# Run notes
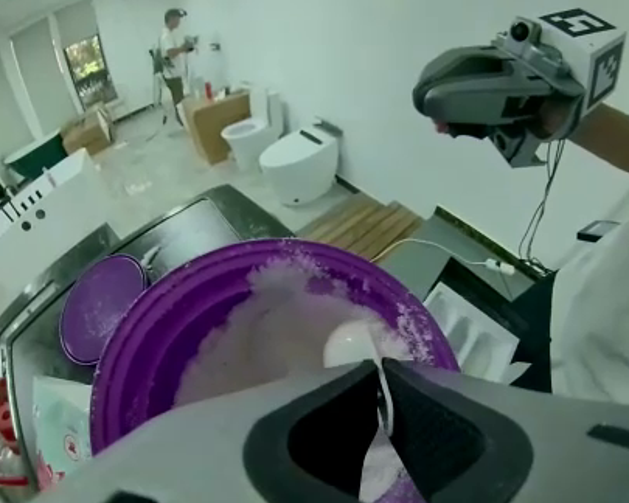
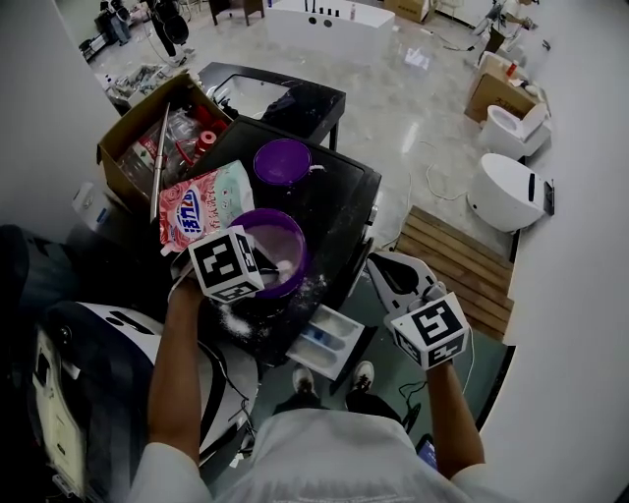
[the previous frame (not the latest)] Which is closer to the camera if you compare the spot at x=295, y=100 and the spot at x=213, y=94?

The spot at x=295, y=100.

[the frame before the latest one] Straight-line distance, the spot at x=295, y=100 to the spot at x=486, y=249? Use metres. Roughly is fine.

2.1 m.

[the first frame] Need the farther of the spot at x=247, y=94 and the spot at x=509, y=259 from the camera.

The spot at x=247, y=94.

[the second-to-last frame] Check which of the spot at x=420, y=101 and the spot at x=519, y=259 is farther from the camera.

The spot at x=519, y=259.

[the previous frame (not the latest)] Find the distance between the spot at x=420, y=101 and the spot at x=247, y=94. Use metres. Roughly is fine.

2.7 m.

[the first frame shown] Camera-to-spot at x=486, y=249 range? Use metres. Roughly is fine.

1.2 m.

